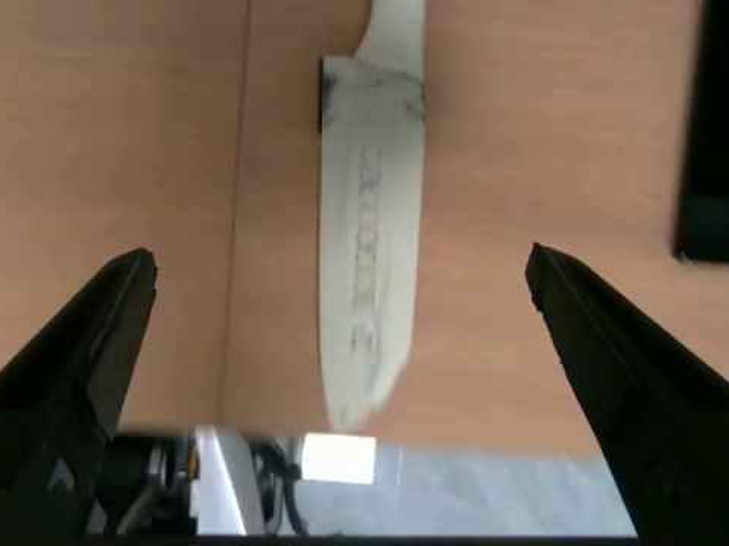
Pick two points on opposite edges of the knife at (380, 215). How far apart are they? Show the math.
True span ≈ 4.3 cm
Opposite edges: (321, 215), (419, 216)
Apparent span = sqrt((419 - 321)^2 + (216 - 215)^2) = 98 px
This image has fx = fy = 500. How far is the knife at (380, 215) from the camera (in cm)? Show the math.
Distance from the camera = focal length * true span / apparent span = 500 * 4.3 / 98 = 21.9 cm
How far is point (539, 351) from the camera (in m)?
0.226
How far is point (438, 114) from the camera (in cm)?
21.8
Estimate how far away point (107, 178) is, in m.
0.219
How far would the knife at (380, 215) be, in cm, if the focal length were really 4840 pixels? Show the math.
Distance from the camera = focal length * true span / apparent span = 4840 * 4.3 / 98 = 212.4 cm
